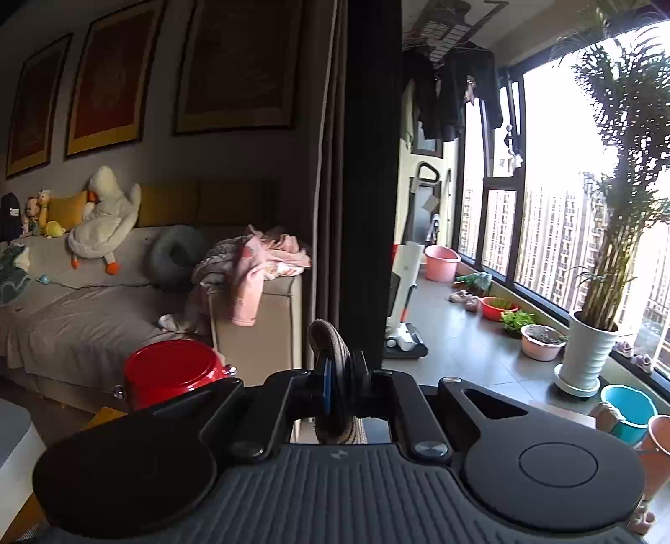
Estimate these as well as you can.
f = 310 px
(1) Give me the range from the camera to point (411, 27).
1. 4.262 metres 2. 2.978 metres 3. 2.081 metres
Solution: 3. 2.081 metres
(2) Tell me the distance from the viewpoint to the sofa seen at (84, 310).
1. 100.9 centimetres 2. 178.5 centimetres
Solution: 1. 100.9 centimetres
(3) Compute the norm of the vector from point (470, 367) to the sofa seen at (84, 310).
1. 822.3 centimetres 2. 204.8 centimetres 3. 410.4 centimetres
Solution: 2. 204.8 centimetres
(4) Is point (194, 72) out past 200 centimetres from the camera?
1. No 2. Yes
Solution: 1. No
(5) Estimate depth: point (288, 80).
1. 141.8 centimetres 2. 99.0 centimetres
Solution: 1. 141.8 centimetres
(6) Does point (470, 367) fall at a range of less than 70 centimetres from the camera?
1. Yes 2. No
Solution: 2. No
